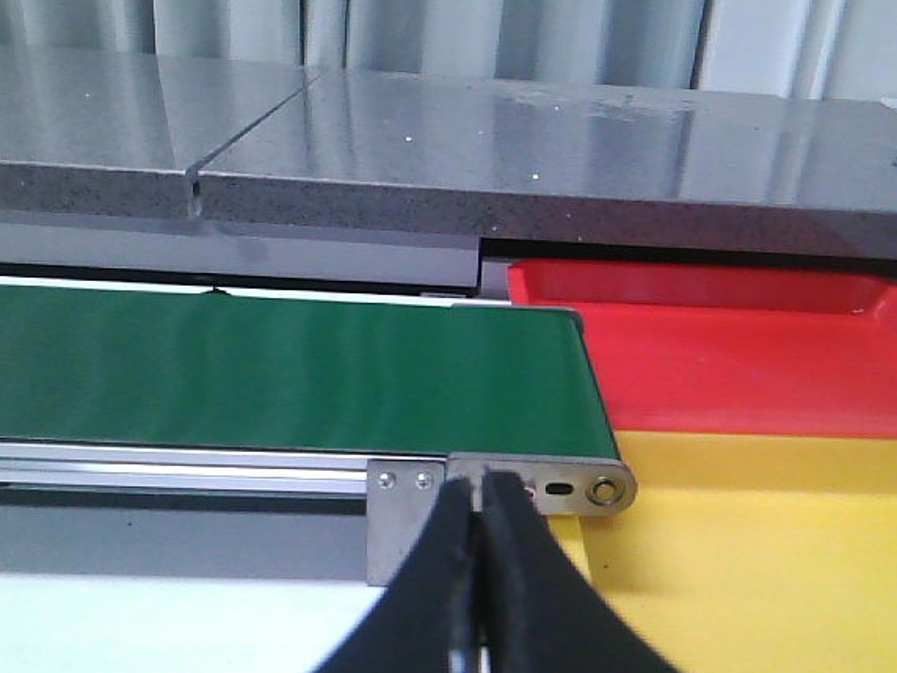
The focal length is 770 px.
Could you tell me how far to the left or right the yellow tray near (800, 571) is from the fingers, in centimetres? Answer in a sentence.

The off-center distance of the yellow tray near (800, 571) from the gripper centerline is 14.9 cm to the right.

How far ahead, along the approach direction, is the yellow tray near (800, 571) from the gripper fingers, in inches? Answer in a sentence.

Projected onto the approach axis, the distance from the fingertips to the yellow tray near (800, 571) comes to 8.1 in.

